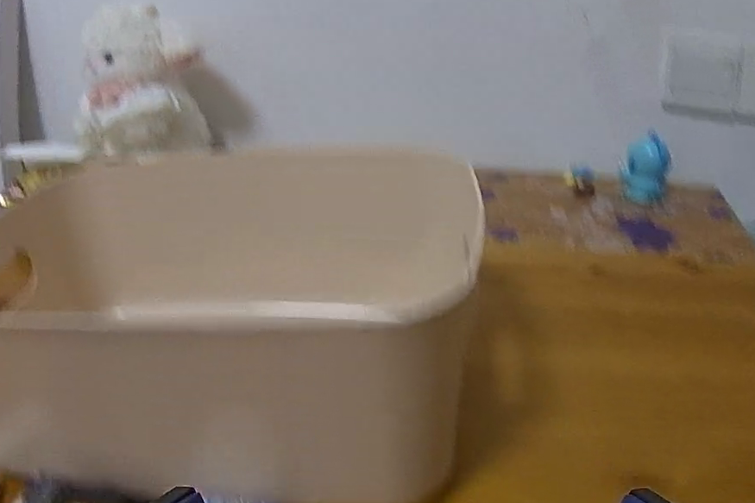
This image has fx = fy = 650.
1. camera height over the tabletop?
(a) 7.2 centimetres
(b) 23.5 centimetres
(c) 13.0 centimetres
b
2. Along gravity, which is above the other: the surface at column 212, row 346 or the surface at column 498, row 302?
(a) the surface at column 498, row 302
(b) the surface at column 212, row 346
b
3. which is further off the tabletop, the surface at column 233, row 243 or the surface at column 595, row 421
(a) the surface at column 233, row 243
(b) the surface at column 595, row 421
a
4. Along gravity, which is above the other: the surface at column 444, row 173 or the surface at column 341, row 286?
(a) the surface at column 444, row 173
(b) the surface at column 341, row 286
a
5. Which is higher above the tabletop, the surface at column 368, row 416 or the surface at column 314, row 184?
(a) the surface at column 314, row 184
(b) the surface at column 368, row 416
a
